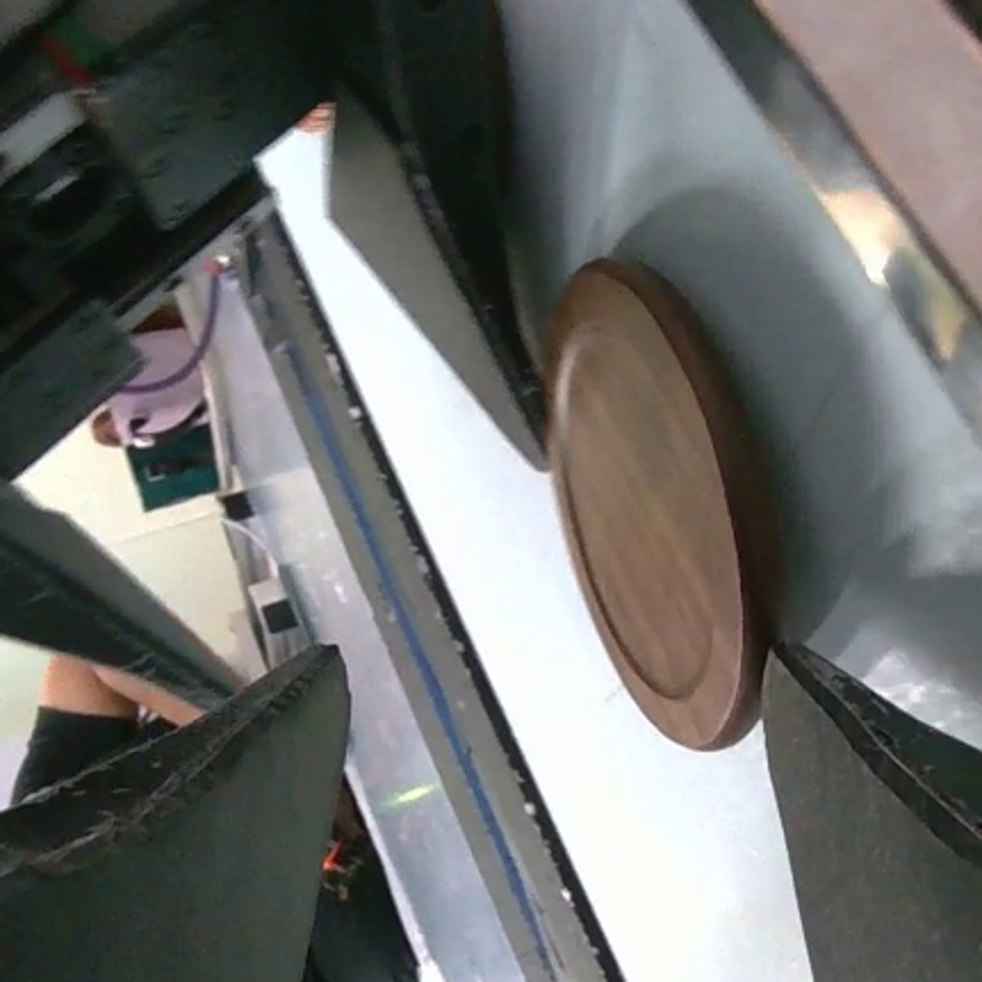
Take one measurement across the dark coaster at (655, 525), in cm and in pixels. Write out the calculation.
True size ≈ 8.8 cm
Opposite edges: (599, 259), (724, 745)
Size in pixels = √((724 − 599)² + (745 − 259)²) = 502 px
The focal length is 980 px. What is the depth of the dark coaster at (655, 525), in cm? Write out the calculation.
Distance = focal length × true size / size in pixels = 980 × 8.8 / 502 = 17.2 cm
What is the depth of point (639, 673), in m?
0.200
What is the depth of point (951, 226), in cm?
10.0
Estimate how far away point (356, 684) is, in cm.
64.1
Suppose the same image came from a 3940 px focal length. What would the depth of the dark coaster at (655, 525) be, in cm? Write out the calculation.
Distance = focal length × true size / size in pixels = 3940 × 8.8 / 502 = 69.1 cm
